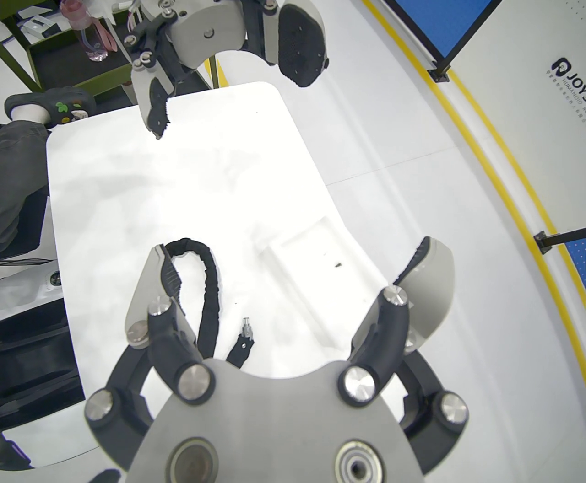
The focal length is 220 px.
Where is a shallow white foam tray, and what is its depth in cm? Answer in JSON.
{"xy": [334, 279], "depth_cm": 46.5}
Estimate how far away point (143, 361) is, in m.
0.08
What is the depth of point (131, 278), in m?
0.42
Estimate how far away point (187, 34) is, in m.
0.15
